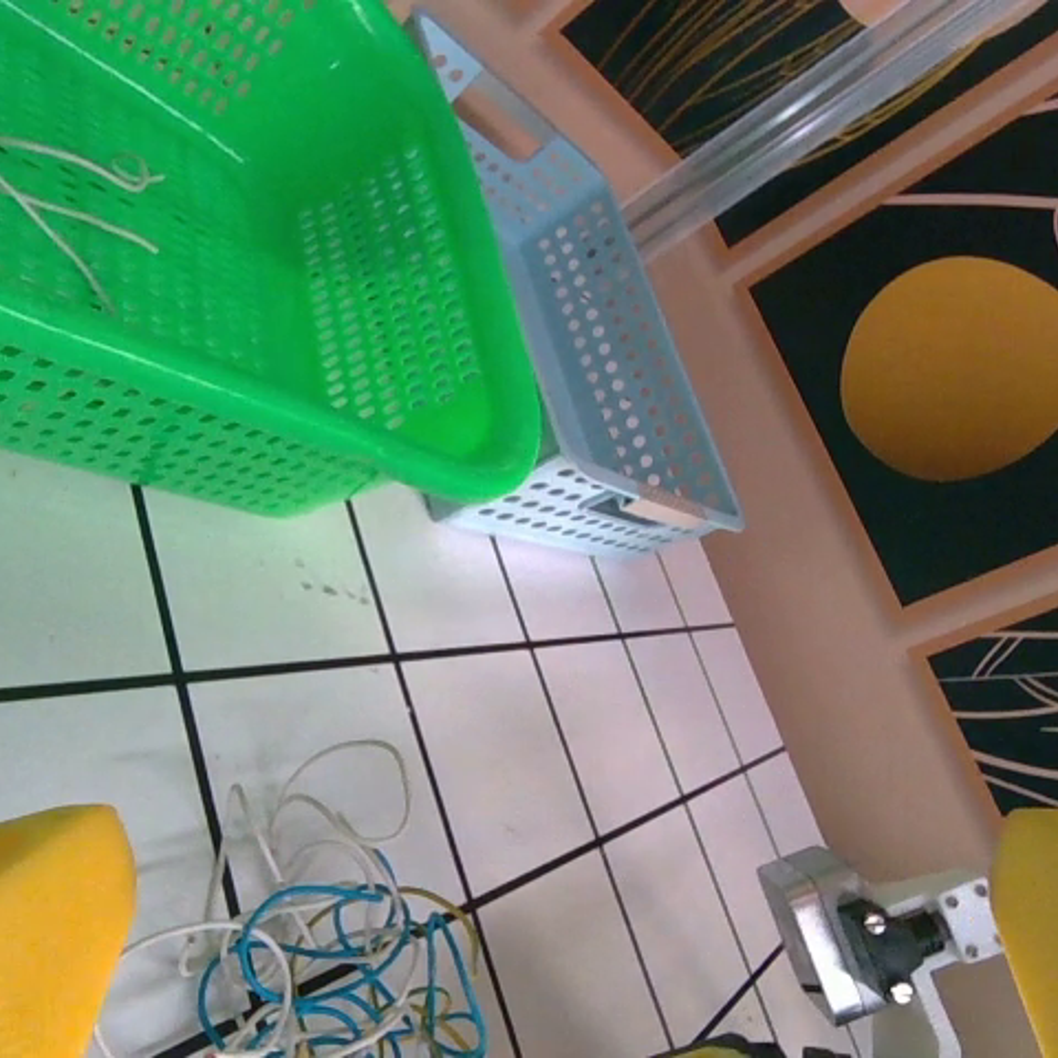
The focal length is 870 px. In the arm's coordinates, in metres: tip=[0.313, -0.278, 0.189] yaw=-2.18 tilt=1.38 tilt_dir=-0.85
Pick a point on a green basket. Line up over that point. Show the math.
Green basket: pixel (375, 287)
Spot straight below the gripper: left of the picture
Gap right in the picture ≈ 0.025 m
Gap up in the picture ≈ 0.299 m
Picture right, in the arm's axes = (cos(yaw), sin(yaw)) = (cos(-2.18), sin(-2.18)) = (-0.572, -0.820)
Picture up, in the arm's axes = (-sin(yaw), cos(yaw)) = (0.820, -0.572)
Move = gap right * picture right + gap up * picture up = 0.025 * (-0.572, -0.820) + 0.299 * (0.820, -0.572) = (0.231, -0.192) m
Goal = tip + move = (0.313, -0.278) + (0.231, -0.192) = (0.544, -0.470) m
Distance to move = sqrt(0.231^2 + (-0.192)^2) = 0.300 m
Already lined up (within 0.02 m)? 0.300 >= 0.02, so no
